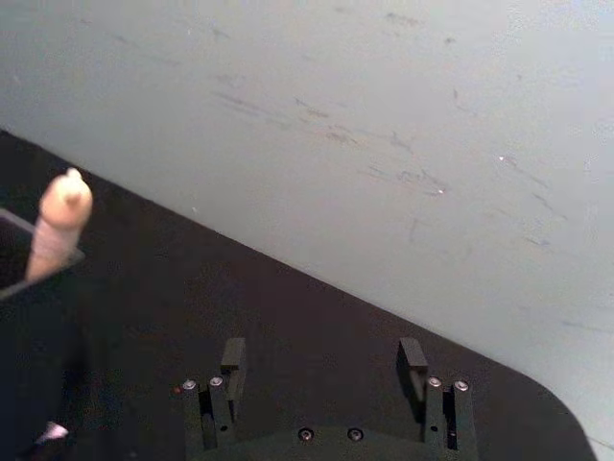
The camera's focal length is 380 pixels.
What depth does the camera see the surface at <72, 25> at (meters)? Maybe 0.443 m.
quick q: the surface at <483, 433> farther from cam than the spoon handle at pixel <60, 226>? yes
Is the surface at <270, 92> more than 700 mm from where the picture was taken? no
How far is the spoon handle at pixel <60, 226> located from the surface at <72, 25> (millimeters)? I get 418 mm.
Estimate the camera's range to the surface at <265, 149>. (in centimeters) I'd say 42.7 cm.
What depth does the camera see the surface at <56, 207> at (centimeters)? 14.8 cm, roughly.
